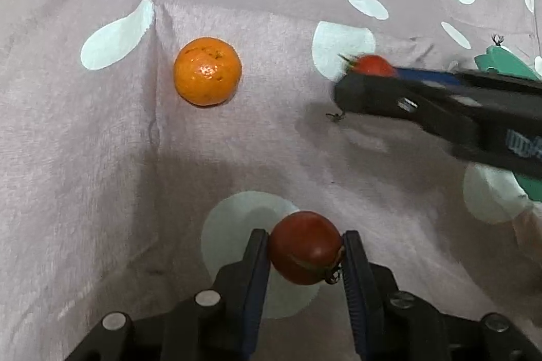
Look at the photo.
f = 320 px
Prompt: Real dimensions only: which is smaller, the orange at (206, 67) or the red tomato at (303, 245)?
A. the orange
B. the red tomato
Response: B. the red tomato

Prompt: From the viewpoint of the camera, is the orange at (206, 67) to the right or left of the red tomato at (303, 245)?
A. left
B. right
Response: A. left

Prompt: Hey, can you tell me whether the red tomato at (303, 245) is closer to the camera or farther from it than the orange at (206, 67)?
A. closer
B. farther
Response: A. closer

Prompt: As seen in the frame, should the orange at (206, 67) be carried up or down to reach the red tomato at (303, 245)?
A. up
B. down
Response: B. down

